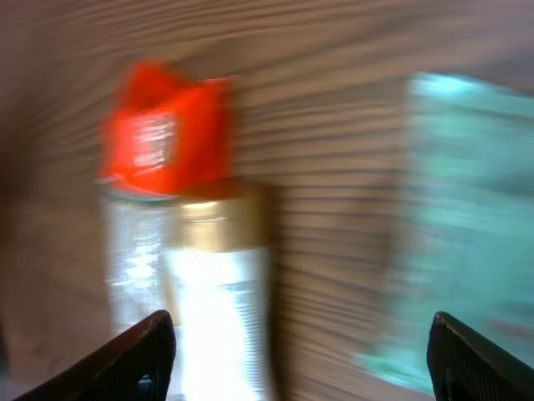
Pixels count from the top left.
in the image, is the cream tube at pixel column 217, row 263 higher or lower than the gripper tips higher
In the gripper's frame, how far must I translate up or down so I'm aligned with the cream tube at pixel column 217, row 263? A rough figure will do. down 3 centimetres
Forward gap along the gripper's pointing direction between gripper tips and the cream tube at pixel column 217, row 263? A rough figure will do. 7 centimetres
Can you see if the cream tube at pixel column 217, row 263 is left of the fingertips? yes
